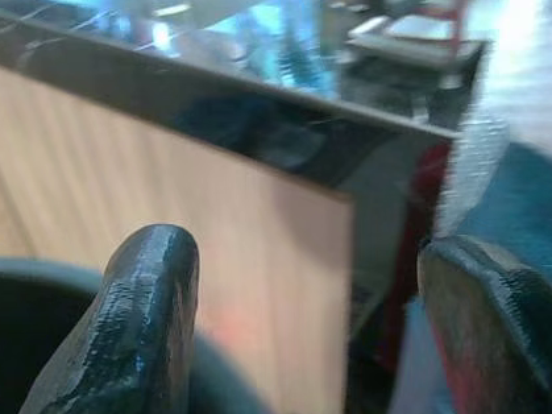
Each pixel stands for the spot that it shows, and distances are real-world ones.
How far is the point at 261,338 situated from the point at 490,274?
81.7cm

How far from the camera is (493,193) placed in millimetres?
331

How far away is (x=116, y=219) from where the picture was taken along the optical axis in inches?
37.79

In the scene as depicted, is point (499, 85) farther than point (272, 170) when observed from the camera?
No

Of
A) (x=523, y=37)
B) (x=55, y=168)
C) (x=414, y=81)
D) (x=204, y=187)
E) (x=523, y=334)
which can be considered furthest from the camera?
(x=55, y=168)

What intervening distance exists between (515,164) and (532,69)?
66mm

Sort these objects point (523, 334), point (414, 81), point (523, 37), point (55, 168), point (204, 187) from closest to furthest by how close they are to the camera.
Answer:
point (523, 334) → point (523, 37) → point (414, 81) → point (204, 187) → point (55, 168)

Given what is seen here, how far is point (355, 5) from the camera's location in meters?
0.44

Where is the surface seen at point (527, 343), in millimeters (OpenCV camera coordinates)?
(31, 17, 66)

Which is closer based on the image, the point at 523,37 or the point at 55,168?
the point at 523,37

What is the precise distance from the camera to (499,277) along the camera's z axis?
0.08m

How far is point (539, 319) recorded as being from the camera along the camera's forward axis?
0.07 metres

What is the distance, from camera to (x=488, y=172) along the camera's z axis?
0.34 metres

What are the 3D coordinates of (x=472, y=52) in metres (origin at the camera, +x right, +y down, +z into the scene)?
(0.171, -0.136, 0.467)

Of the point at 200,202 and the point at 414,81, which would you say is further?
the point at 200,202

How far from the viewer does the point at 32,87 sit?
875 mm

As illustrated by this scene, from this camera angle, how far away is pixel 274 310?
78.3 centimetres

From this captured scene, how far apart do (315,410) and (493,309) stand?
887mm

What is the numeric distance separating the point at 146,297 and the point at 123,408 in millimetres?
17

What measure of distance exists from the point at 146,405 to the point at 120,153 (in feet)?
2.61

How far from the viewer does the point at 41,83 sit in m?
0.85

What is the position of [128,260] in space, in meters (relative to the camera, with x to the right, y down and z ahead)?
(-0.022, 0.008, 0.080)

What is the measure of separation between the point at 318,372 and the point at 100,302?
2.579ft
